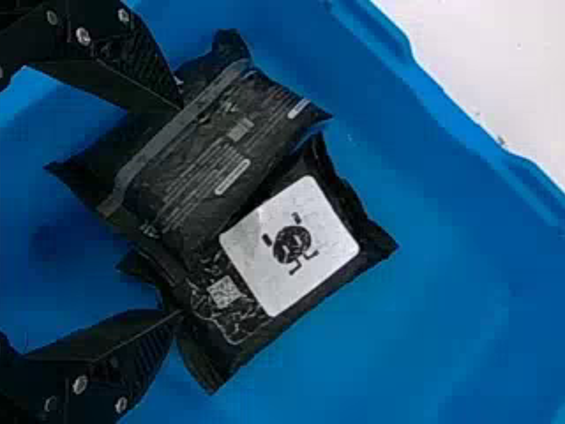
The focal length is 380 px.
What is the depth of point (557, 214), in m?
0.206
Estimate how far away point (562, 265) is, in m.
0.226
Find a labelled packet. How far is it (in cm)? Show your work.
Pixel: (173, 170)
Edges: (111, 223), (257, 70)
Size in the image = sqrt((257 - 111)**2 + (223 - 70)**2) = 211 px
Actual size ~ 11.1 cm
Distance = focal length * actual size / size in the image = 380 * 11.1 / 211 = 20.0 cm
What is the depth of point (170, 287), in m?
0.201
